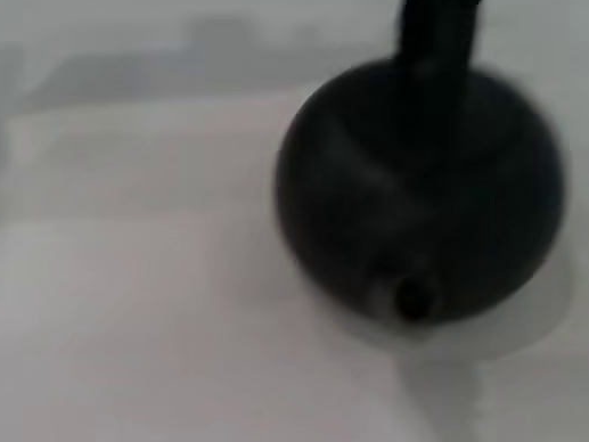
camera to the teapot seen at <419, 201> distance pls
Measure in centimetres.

Roughly 25.8cm

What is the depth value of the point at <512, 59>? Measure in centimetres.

Roughly 46.1cm

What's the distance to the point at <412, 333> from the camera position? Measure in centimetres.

Roughly 31.3cm

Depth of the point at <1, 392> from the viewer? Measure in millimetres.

Roughly 296mm

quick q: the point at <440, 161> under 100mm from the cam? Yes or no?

No

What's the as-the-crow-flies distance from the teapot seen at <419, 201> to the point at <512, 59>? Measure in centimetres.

Roughly 24.7cm

